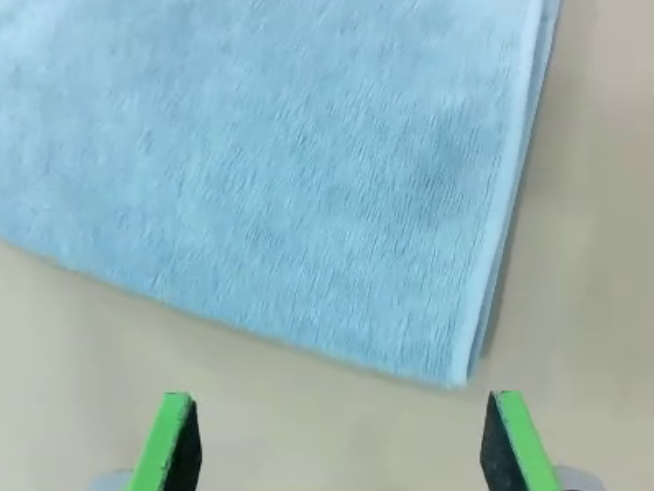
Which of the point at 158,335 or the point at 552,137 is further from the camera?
the point at 158,335

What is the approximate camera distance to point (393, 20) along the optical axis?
23.0cm

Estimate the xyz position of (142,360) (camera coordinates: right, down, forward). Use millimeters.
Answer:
(-104, 64, 320)

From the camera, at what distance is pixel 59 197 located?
0.327 metres

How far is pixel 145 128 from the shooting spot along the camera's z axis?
292mm

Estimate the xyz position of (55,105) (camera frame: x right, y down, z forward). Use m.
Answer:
(-0.159, -0.083, 0.320)

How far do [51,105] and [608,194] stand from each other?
298 mm

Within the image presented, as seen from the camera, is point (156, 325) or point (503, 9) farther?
point (156, 325)

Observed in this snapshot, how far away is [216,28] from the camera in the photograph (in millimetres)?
266

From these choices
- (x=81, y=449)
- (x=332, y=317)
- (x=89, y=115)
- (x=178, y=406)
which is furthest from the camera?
(x=81, y=449)

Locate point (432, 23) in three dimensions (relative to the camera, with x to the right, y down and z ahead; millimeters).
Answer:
(42, -88, 223)

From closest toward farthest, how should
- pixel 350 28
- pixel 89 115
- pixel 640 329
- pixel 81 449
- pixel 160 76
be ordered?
pixel 640 329 < pixel 350 28 < pixel 160 76 < pixel 89 115 < pixel 81 449

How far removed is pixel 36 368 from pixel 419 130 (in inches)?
11.79

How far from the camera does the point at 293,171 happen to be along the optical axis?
261 millimetres

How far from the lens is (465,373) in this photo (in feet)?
0.754

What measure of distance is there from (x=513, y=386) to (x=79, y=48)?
11.21 inches

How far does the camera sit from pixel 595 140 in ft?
0.674

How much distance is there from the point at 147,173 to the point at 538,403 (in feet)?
0.710

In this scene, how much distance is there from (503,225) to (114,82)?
0.211 metres

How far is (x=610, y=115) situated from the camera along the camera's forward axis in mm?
202

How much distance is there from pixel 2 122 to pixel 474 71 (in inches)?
11.61

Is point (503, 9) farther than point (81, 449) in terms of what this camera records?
No

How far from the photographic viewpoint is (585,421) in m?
0.221
